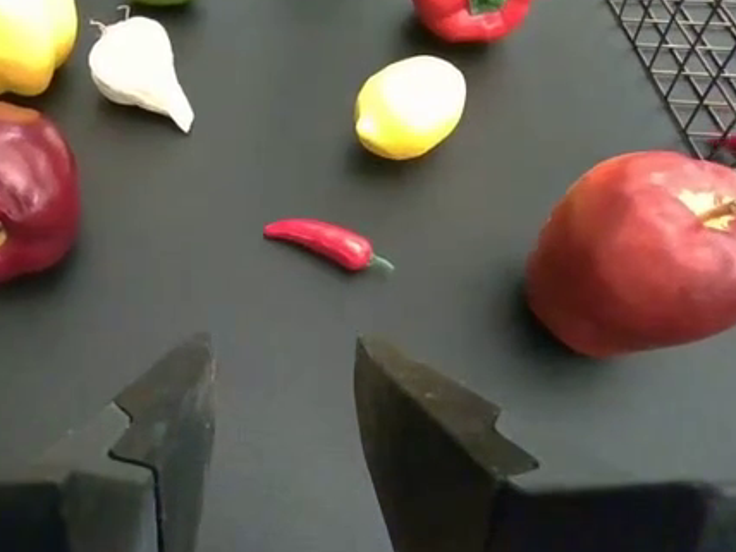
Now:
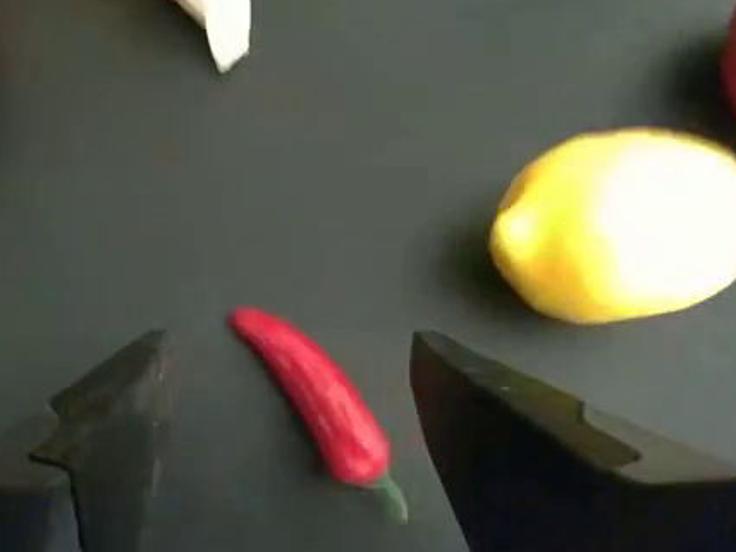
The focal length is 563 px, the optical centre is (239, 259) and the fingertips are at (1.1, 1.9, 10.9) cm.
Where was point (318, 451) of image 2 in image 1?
[336, 263]
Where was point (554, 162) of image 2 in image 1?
[366, 91]
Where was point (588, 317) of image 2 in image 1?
[417, 148]
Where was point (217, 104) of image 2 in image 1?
[194, 148]
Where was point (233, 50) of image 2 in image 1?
[186, 119]
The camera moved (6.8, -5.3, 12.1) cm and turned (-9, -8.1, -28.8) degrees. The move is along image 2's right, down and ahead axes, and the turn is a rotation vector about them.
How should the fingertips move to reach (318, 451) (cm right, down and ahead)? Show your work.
In image 1: (336, 263)
Lens distortion: small
Without the rotation = (336, 263) rotated by (9, 8.1, 28.8) degrees = (426, 245)
Parallax in y = 245 - 451 = -206 px
Pixels from centre = 245 - 259 = -14 px
Depth = (focal length * move down - pixels from centre * move ahead) / parallax = (563 * (-5.3) - (-14) * 12.1) / (-206) = (-2983.9 - (-169.4)) / (-206) = -2814.5 / (-206) = 13.7 cm
Right of the camera = (x - centre x) * depth / focal length = (318 - 239) * 13.7 / 563 = 1.9 cm
Down from the camera = (y - centre y) * depth / focal length = (451 - 259) * 13.7 / 563 = 4.7 cm
From the fingertips = (right, down, depth) - fingertips = (1.9, 4.7, 13.7) - (1.1, 1.9, 10.9) = (0.8, 2.8, 2.8) cm
Would the fingertips close on that exact spot? no
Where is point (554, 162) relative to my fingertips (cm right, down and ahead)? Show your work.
In image 1: (366, 91)
Lens distortion: small
Without the rotation = (366, 91) rotated by (9, 8.1, 28.8) degrees = (556, 95)
Parallax in y = 95 - 162 = -67 px
Pixels from centre = 95 - 259 = -164 px
Depth = (focal length * move down - pixels from centre * move ahead) / parallax = (563 * (-5.3) - (-164) * 12.1) / (-67) = (-2983.9 - (-1984.4)) / (-67) = -999.5 / (-67) = 14.9 cm
Right of the camera = (x - centre x) * depth / focal length = (554 - 239) * 14.9 / 563 = 8.3 cm
Down from the camera = (y - centre y) * depth / focal length = (162 - 259) * 14.9 / 563 = -2.6 cm
From the fingertips = (right, down, depth) - fingertips = (8.3, -2.6, 14.9) - (1.1, 1.9, 10.9) = (7.2, -4.5, 4.0) cm
Would the fingertips close on that exact spot? no
